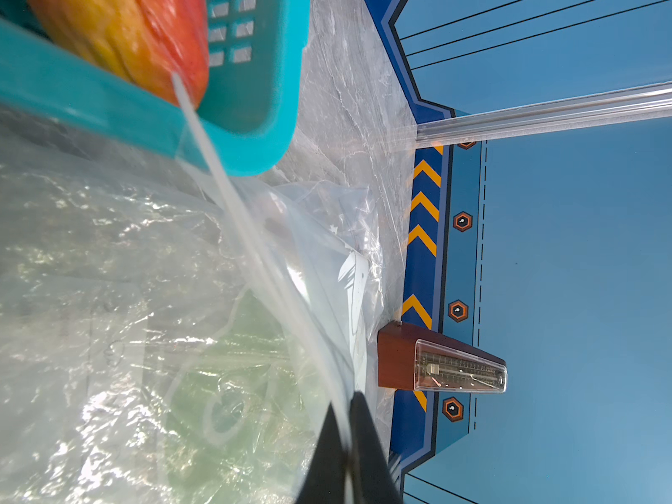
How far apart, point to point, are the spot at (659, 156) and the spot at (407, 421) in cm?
roughly 71.5 centimetres
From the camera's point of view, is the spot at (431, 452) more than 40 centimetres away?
yes
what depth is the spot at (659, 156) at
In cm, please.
roughly 49.9 centimetres
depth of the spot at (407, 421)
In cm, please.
roughly 65.4 centimetres
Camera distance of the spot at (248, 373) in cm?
roughly 24.3 centimetres
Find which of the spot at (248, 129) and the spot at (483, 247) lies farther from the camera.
the spot at (483, 247)
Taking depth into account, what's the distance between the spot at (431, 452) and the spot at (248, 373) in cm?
roughly 56.8 centimetres
